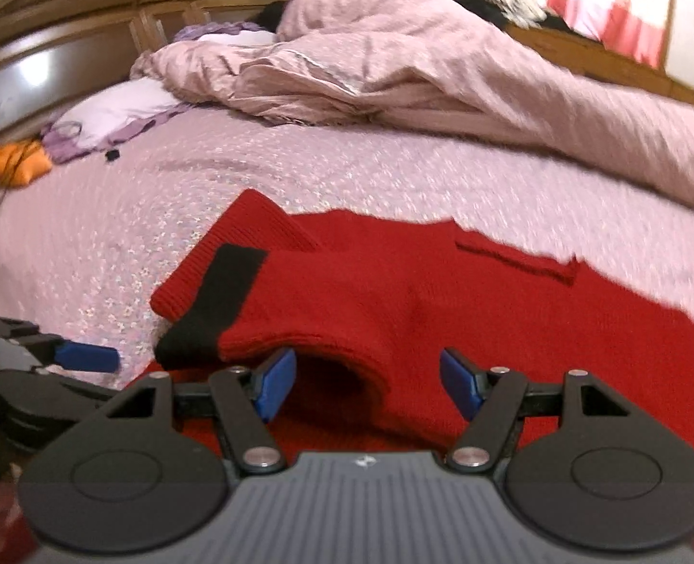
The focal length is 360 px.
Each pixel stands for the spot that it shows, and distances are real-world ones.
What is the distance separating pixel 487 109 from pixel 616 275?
0.365 m

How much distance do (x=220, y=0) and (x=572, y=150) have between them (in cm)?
155.6

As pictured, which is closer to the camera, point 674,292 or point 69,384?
point 69,384

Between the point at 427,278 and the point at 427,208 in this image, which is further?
the point at 427,208

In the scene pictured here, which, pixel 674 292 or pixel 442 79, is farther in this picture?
pixel 442 79

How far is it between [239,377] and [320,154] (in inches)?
19.36

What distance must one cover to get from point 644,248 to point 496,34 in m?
1.070

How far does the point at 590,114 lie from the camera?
459 millimetres

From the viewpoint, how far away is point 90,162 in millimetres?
537

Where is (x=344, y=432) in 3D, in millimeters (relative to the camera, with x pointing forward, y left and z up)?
(194, 2, -87)

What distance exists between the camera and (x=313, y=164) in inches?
19.68

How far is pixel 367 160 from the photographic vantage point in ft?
1.683

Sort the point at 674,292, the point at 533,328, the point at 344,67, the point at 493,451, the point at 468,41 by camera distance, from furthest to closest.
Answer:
the point at 468,41 > the point at 344,67 > the point at 674,292 > the point at 533,328 > the point at 493,451

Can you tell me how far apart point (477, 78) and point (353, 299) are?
20.90 inches

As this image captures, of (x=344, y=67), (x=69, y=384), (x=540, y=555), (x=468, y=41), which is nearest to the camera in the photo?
(x=540, y=555)

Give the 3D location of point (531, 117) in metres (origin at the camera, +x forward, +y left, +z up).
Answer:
(0.517, -0.318, 0.286)

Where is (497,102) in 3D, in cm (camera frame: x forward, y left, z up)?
(52.4, -25.6, 30.9)

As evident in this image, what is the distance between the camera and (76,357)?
18.5 centimetres

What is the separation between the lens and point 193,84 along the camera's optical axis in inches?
30.05

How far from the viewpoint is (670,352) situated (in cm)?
20.0

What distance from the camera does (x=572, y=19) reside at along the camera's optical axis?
1.569 metres

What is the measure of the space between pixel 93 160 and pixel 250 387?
0.708m

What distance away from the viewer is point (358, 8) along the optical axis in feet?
3.032
